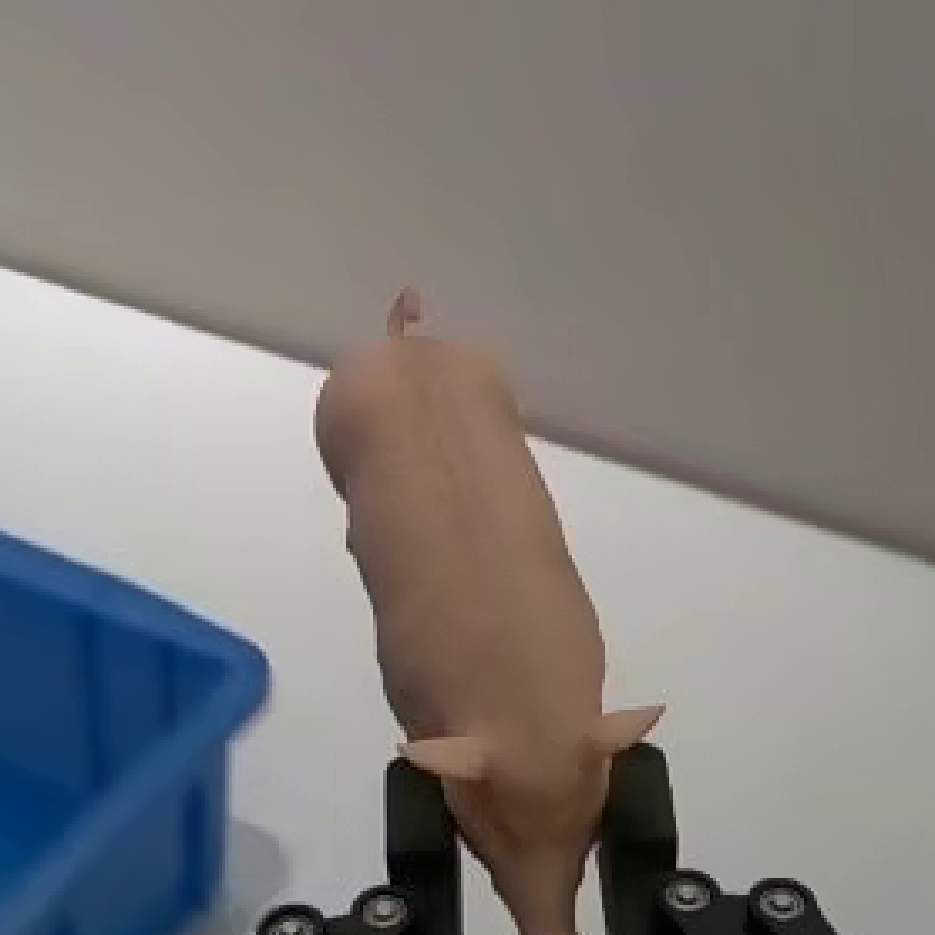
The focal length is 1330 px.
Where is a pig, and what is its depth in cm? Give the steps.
Pixel: (489, 650)
Opposite edges: (354, 353), (588, 853)
Apparent size = √((588 − 354)² + (853 − 353)²) = 552 px
Real size ≈ 7.3 cm
Distance = focal length × real size ÷ apparent size = 1330 × 7.3 ÷ 552 = 17.6 cm
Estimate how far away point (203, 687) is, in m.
0.320
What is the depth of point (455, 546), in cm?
17.2
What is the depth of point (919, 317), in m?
0.476
